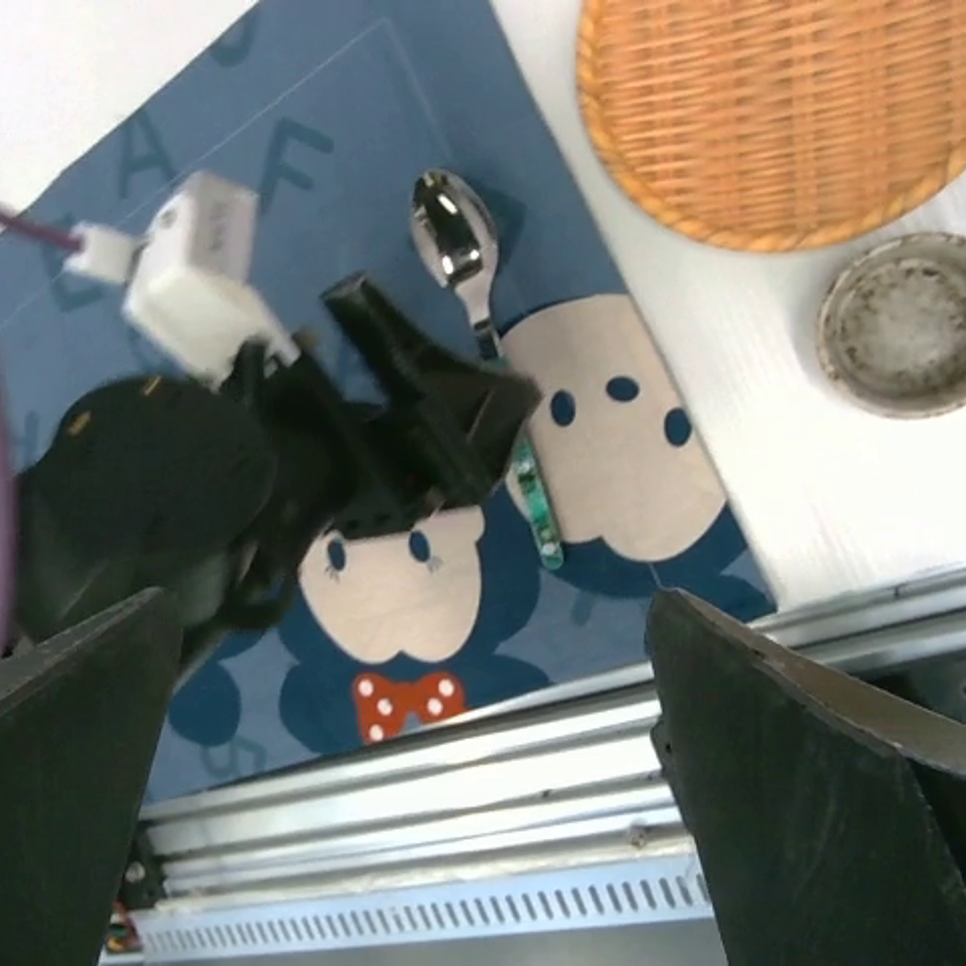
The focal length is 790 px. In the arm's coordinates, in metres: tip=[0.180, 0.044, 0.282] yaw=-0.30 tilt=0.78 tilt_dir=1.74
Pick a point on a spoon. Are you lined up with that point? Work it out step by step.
Spoon: pixel (455, 232)
Spot straight below the gripper: (640, 438)
Error right in the image ≈ -0.093 m
Error up in the image ≈ 0.100 m
Image right, in the arm's axes = (cos(yaw), sin(yaw)) = (cos(-0.30), sin(-0.30)) = (0.955, -0.296)
Image up, in the arm's axes = (-sin(yaw), cos(yaw)) = (0.296, 0.955)
Move = error right × image right + error up × image up = -0.093 × (0.955, -0.296) + 0.100 × (0.296, 0.955) = (-0.059, 0.123) m
Target = tip + move = (0.180, 0.044) + (-0.059, 0.123) = (0.121, 0.167) m
Distance to move = √((-0.059)² + 0.123²) = 0.136 m
Lined up (within 0.02 m)? 0.136 ≥ 0.02, so no
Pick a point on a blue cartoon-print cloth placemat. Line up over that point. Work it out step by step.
Blue cartoon-print cloth placemat: pixel (320, 105)
Spot straight below the gripper: (640, 438)
Error right in the image ≈ -0.179 m
Error up in the image ≈ 0.173 m
Image right, in the arm's axes = (cos(yaw), sin(yaw)) = (cos(-0.30), sin(-0.30)) = (0.955, -0.296)
Image up, in the arm's axes = (-sin(yaw), cos(yaw)) = (0.296, 0.955)
Move = error right × image right + error up × image up = -0.179 × (0.955, -0.296) + 0.173 × (0.296, 0.955) = (-0.120, 0.218) m
Target = tip + move = (0.180, 0.044) + (-0.120, 0.218) = (0.060, 0.262) m
Distance to move = √((-0.120)² + 0.218²) = 0.249 m
Lined up before the move (within 0.02 m)? 0.249 ≥ 0.02, so no
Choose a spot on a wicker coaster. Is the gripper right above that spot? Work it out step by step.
Wicker coaster: pixel (767, 125)
Spot straight below the gripper: (640, 438)
Error right in the image ≈ 0.049 m
Error up in the image ≈ 0.141 m
Image right, in the arm's axes = (cos(yaw), sin(yaw)) = (cos(-0.30), sin(-0.30)) = (0.955, -0.296)
Image up, in the arm's axes = (-sin(yaw), cos(yaw)) = (0.296, 0.955)
Move = error right × image right + error up × image up = 0.049 × (0.955, -0.296) + 0.141 × (0.296, 0.955) = (0.089, 0.120) m
Target = tip + move = (0.180, 0.044) + (0.089, 0.120) = (0.269, 0.164) m
Distance to move = √(0.089² + 0.120²) = 0.149 m
Lined up (within 0.02 m)? 0.149 ≥ 0.02, so no
